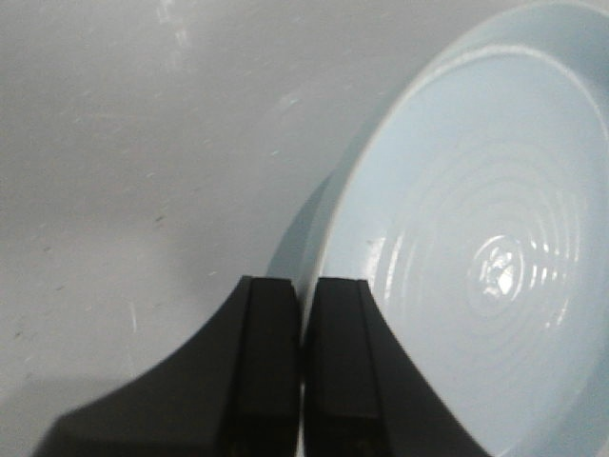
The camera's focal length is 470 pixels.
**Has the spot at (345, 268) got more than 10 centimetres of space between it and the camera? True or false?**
True.

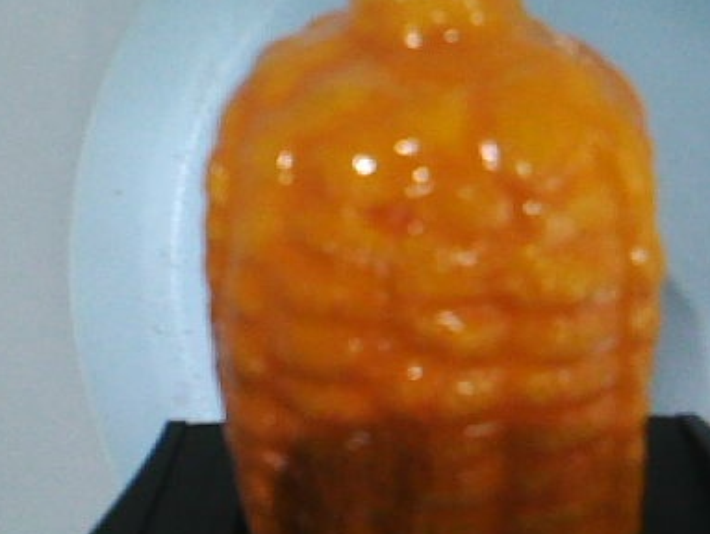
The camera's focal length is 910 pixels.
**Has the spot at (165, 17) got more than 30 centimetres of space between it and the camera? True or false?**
False.

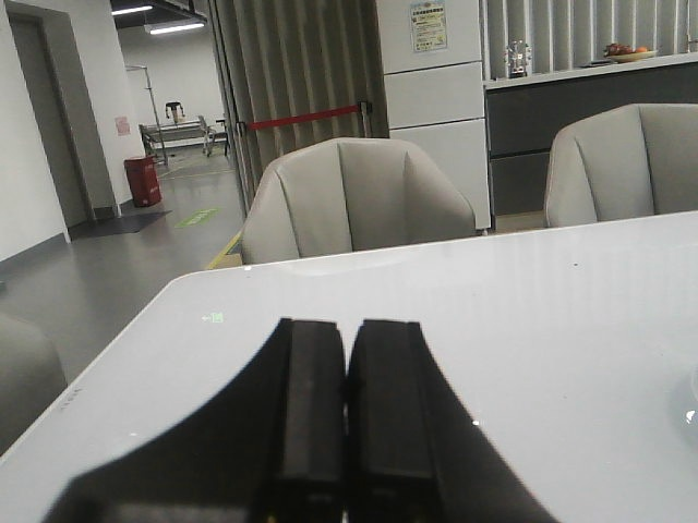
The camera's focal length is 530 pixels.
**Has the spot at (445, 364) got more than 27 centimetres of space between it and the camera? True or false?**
True.

